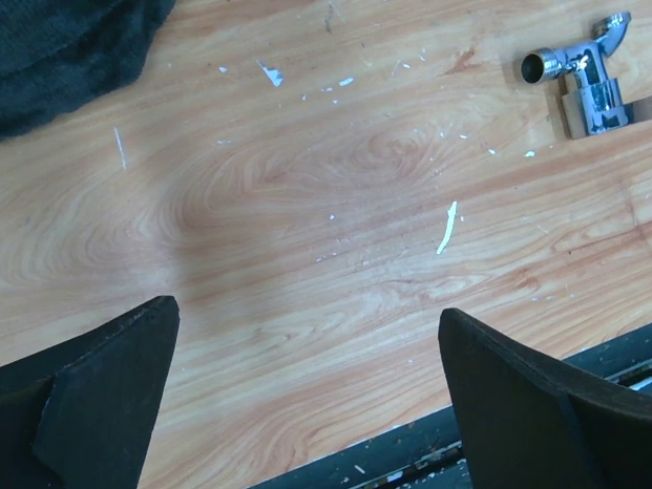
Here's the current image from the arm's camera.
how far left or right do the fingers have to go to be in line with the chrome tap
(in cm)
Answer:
right 16.7
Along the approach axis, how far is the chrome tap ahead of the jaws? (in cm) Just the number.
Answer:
15.6
